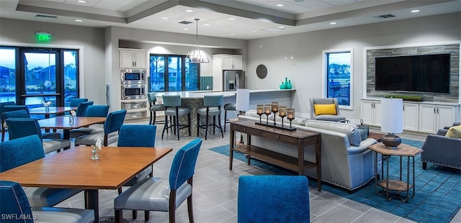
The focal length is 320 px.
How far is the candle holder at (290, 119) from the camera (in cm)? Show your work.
Endpoints: (290, 108), (290, 127)
Physical size ≈ 25.3 cm
Size in the image = 127 - 108 = 19 px
Depth = focal length × physical size / size in the image = 320 × 25.3 / 19 = 426.1 cm
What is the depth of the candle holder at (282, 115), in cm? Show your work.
Endpoints: (284, 105), (281, 125)
Physical size ≈ 26.0 cm
Size in the image = √((284 - 281)² + (125 - 105)²) = 20 px
Depth = focal length × physical size / size in the image = 320 × 26.0 / 20 = 416.0 cm
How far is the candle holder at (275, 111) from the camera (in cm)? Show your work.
Endpoints: (275, 101), (275, 124)
Physical size ≈ 31.9 cm
Size in the image = 124 - 101 = 23 px
Depth = focal length × physical size / size in the image = 320 × 31.9 / 23 = 443.8 cm
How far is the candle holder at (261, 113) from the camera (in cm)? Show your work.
Endpoints: (260, 104), (260, 122)
Physical size ≈ 24.8 cm
Size in the image = 122 - 104 = 18 px
Depth = focal length × physical size / size in the image = 320 × 24.8 / 18 = 440.9 cm
